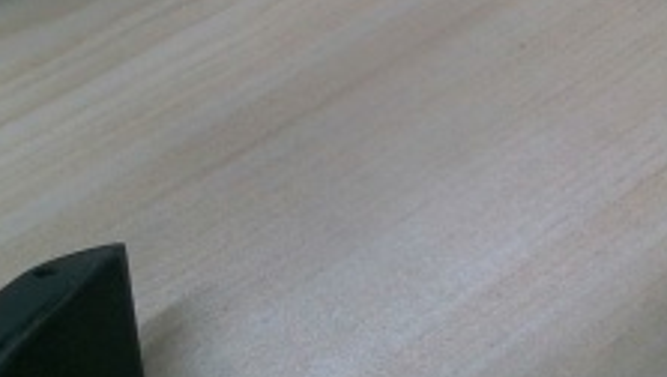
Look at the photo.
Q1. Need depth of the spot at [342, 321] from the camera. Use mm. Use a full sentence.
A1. The depth of the spot at [342, 321] is 103 mm.

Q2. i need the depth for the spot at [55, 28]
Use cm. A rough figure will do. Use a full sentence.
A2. The camera is separated from the spot at [55, 28] by 14 cm.

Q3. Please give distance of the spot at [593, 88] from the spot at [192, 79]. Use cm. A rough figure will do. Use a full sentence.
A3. The distance from the spot at [593, 88] to the spot at [192, 79] is 8 cm.

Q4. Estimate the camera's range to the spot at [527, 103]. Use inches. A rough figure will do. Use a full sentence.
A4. In this image, the depth of the spot at [527, 103] is roughly 5 in.

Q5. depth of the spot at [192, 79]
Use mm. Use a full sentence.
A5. From the lens, the spot at [192, 79] is about 130 mm away.

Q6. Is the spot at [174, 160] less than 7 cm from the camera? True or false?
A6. False

